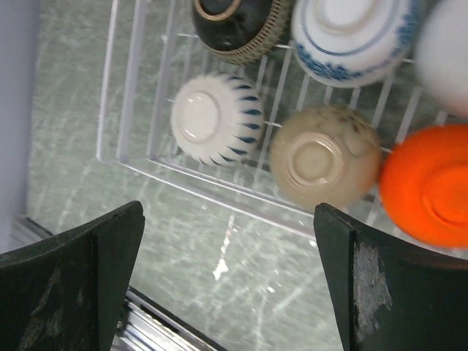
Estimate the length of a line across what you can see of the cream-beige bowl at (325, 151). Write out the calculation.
Actual size ≈ 10.2 cm
Opposite edges: (269, 164), (380, 151)
Apparent size = sqrt((380 - 269)^2 + (164 - 151)^2) = 112 px
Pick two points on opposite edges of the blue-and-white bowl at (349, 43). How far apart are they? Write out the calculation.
Actual size ≈ 10.0 cm
Opposite edges: (294, 43), (411, 43)
Apparent size = 411 - 294 = 117 px
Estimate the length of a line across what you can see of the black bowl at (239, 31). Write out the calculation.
Actual size ≈ 9.0 cm
Opposite edges: (197, 32), (282, 32)
Apparent size = 282 - 197 = 85 px
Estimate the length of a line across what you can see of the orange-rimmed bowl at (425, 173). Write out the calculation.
Actual size ≈ 9.7 cm
Opposite edges: (423, 129), (423, 241)
Apparent size = 241 - 129 = 112 px
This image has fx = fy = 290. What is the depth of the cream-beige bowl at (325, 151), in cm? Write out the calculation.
Depth = focal length * actual size / apparent size = 290 * 10.2 / 112 = 26.4 cm
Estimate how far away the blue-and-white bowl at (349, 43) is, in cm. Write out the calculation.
Depth = focal length * actual size / apparent size = 290 * 10.0 / 117 = 24.8 cm
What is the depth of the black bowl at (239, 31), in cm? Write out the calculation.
Depth = focal length * actual size / apparent size = 290 * 9.0 / 85 = 30.7 cm
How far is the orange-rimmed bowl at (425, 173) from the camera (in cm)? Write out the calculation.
Depth = focal length * actual size / apparent size = 290 * 9.7 / 112 = 25.1 cm
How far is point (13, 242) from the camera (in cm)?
68.5
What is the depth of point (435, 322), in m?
0.060
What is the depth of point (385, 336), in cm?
7.9
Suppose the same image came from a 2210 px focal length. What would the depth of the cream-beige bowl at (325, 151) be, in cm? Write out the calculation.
Depth = focal length * actual size / apparent size = 2210 * 10.2 / 112 = 201.3 cm
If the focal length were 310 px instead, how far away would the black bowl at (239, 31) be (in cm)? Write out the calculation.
Depth = focal length * actual size / apparent size = 310 * 9.0 / 85 = 32.8 cm
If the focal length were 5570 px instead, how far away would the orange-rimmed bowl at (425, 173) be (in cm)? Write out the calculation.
Depth = focal length * actual size / apparent size = 5570 * 9.7 / 112 = 482.4 cm
